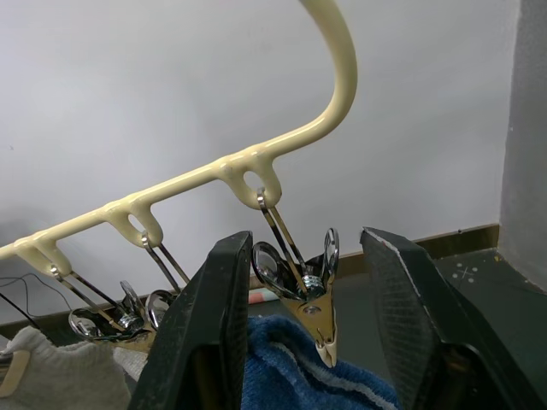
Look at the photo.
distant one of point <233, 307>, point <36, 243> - point <36, 243>
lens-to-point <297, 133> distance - 12.9cm
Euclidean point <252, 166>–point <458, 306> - 9.0cm
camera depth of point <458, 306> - 6.6cm
